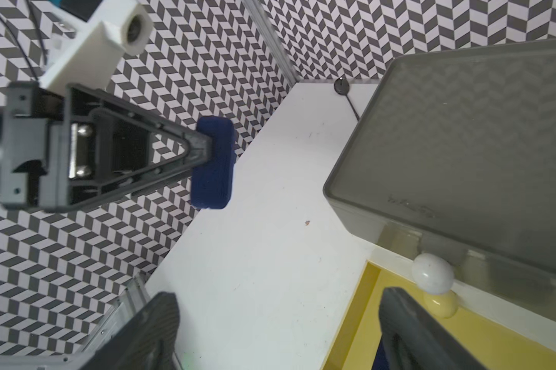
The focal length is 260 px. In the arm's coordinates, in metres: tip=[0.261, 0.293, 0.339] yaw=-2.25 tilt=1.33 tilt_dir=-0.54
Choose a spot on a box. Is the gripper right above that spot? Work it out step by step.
Box: at (213, 167)
Going straight down, the gripper lands at: (356, 364)
Error right in the image ≈ -0.043 m
Error up in the image ≈ 0.089 m
Image right, in the arm's axes = (cos(yaw), sin(yaw)) = (cos(-2.25), sin(-2.25)) = (-0.628, -0.778)
Image up, in the arm's axes = (-sin(yaw), cos(yaw)) = (0.778, -0.628)
Move = error right · image right + error up · image up = -0.043 · (-0.628, -0.778) + 0.089 · (0.778, -0.628) = (0.096, -0.022) m
New position = tip + move = (0.261, 0.293) + (0.096, -0.022) = (0.357, 0.271) m
Length of the move = √(0.096² + (-0.022)²) = 0.098 m
Lined up (within 0.02 m)? 0.098 ≥ 0.02, so no
